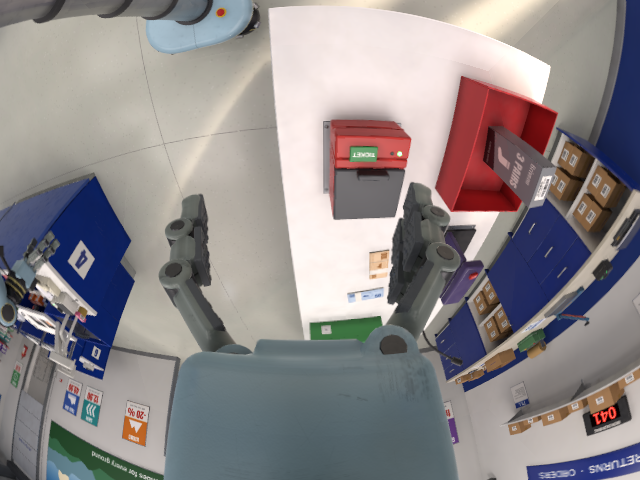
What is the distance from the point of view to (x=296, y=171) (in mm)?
551

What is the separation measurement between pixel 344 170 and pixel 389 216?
15.6 cm

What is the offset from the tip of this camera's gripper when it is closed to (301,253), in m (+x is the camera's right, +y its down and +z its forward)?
(-0.046, 0.059, 0.602)

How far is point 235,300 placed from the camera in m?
2.563

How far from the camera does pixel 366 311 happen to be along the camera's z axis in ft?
3.400

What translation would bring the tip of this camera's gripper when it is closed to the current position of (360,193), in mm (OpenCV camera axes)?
(89, -73, 340)

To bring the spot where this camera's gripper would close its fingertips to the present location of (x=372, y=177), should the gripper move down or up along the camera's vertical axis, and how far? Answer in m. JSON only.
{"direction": "up", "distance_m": 0.094}

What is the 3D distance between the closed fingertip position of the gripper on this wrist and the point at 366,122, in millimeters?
391

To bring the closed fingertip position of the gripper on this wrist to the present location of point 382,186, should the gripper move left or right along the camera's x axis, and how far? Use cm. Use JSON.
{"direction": "right", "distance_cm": 13.3}

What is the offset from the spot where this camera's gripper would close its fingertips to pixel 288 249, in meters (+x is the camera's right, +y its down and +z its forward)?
(-0.250, 0.097, 1.895)

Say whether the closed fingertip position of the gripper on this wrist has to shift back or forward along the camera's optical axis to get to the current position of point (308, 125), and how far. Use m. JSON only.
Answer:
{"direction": "forward", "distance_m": 0.330}

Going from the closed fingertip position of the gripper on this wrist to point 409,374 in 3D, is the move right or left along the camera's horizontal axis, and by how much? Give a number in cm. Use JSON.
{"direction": "right", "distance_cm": 3.1}

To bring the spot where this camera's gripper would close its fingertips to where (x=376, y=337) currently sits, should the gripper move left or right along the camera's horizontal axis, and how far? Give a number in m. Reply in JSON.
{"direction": "right", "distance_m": 0.024}

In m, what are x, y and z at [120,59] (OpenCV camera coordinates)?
(-1.158, -1.048, 0.838)

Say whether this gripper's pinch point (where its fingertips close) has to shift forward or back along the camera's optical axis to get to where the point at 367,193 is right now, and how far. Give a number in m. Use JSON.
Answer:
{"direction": "forward", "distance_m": 0.341}

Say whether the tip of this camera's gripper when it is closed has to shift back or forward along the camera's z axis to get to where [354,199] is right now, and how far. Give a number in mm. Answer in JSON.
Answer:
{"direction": "forward", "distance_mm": 349}

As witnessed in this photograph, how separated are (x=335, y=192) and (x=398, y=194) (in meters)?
0.131

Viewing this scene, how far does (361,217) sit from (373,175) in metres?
0.118

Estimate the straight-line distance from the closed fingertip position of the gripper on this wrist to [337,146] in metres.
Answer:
0.305

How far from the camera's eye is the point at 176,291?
86 millimetres
